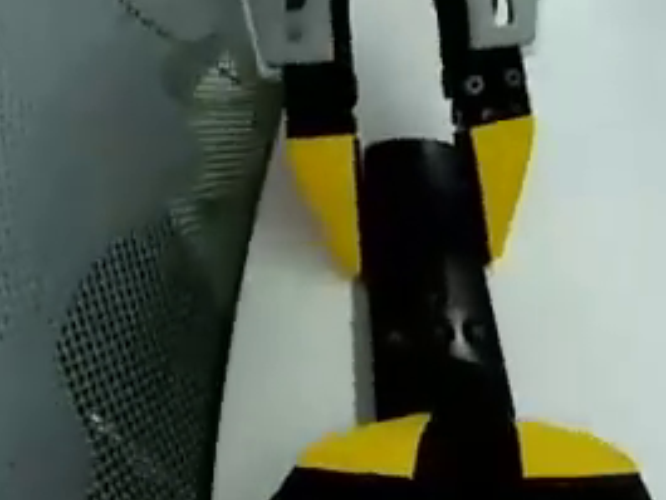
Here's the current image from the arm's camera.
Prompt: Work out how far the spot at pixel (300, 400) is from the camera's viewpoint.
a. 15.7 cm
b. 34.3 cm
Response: a

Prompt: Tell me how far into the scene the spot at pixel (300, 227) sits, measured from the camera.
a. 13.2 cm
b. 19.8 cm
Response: b

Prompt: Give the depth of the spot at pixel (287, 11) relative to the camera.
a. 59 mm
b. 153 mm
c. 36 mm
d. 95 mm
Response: b

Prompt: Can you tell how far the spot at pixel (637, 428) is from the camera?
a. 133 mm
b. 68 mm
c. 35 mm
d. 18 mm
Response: a

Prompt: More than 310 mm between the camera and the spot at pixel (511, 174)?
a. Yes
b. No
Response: b

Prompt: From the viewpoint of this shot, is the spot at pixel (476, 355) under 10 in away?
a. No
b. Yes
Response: b

